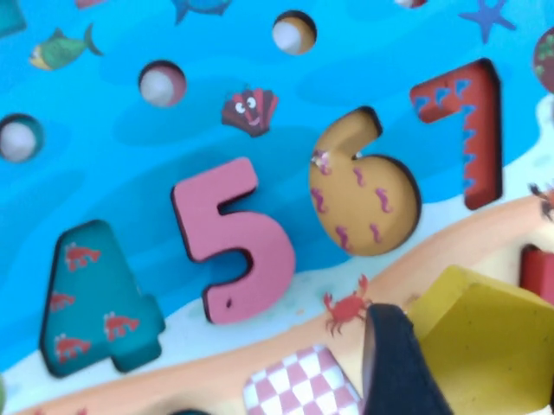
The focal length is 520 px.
Relative to the camera, the point at column 465, row 306 sits at a depth of 11.2 centimetres.
The camera is separated from the point at column 454, row 335 by 11.3 centimetres.
In this image, the depth of the point at column 512, row 225 is roughly 16.5 centimetres.
The estimated depth of the point at column 525, row 323 from the camera is 11.4 centimetres.
The point at column 540, row 367 lies at roughly 11.7 centimetres from the camera.
